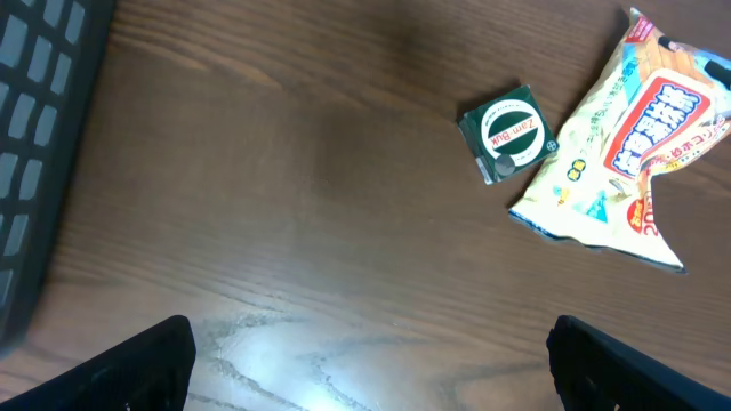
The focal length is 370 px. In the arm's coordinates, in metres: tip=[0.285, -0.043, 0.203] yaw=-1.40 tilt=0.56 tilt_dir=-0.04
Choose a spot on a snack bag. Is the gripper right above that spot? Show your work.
Snack bag: at (648, 121)
Going straight down, the gripper lands at: (332, 270)
Offset right in the image: about 0.238 m
Offset up in the image: about 0.119 m
Image right, in the arm's axes = (cos(yaw), sin(yaw)) = (cos(-1.40), sin(-1.40)) = (0.170, -0.985)
Image up, in the arm's axes = (-sin(yaw), cos(yaw)) = (0.985, 0.170)
Move = offset right * image right + offset up * image up = 0.238 * (0.170, -0.985) + 0.119 * (0.985, 0.170) = (0.158, -0.214) m
New position = tip + move = (0.285, -0.043) + (0.158, -0.214) = (0.443, -0.257) m
Length of the move = sqrt(0.158^2 + (-0.214)^2) = 0.266 m
Lined up (within 0.02 m)? 0.266 >= 0.02, so no
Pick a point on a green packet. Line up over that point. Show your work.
Green packet: at (504, 127)
Going straight down, the gripper lands at: (332, 270)
Offset right in the image: about 0.137 m
Offset up in the image: about 0.119 m
Image right, in the arm's axes = (cos(yaw), sin(yaw)) = (cos(-1.40), sin(-1.40)) = (0.170, -0.985)
Image up, in the arm's axes = (-sin(yaw), cos(yaw)) = (0.985, 0.170)
Move = offset right * image right + offset up * image up = 0.137 * (0.170, -0.985) + 0.119 * (0.985, 0.170) = (0.141, -0.115) m
New position = tip + move = (0.285, -0.043) + (0.141, -0.115) = (0.426, -0.158) m
Length of the move = sqrt(0.141^2 + (-0.115)^2) = 0.182 m
Already lined up (within 0.02 m)? 0.182 >= 0.02, so no
